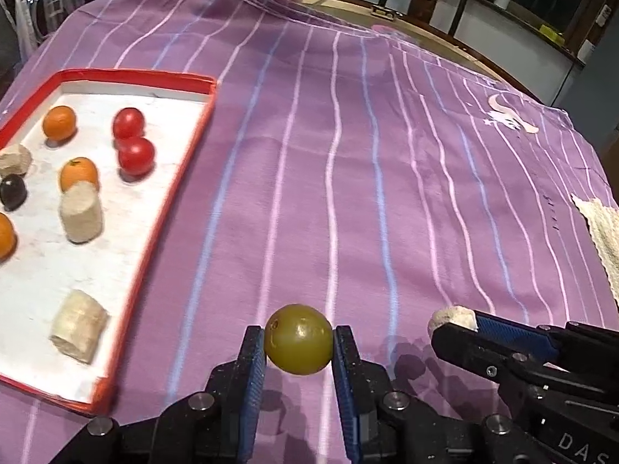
camera range to the green fruit seen at (299, 340): 10.9 cm
the green fruit seen at (299, 340) width (real): 2.3 cm
lens-to-purple striped cloth seen at (372, 181) distance: 29.2 cm
the orange seen at (78, 169) depth from viewpoint: 20.4 cm
